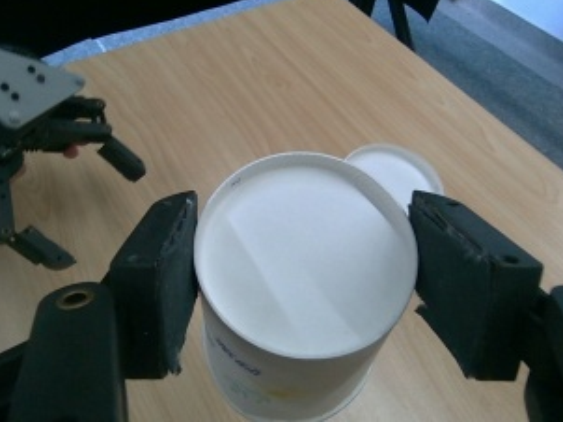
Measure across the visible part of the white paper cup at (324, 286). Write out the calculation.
Real size ≈ 4.5 cm
Opposite edges: (202, 286), (412, 286)
Apparent size = 412 - 202 = 210 px
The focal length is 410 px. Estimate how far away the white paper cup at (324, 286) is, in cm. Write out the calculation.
Depth = focal length * real size / apparent size = 410 * 4.5 / 210 = 8.8 cm
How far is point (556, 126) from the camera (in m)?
1.335
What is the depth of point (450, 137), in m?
0.467
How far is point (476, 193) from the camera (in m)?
0.422
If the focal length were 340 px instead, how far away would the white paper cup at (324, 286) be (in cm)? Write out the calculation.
Depth = focal length * real size / apparent size = 340 * 4.5 / 210 = 7.3 cm
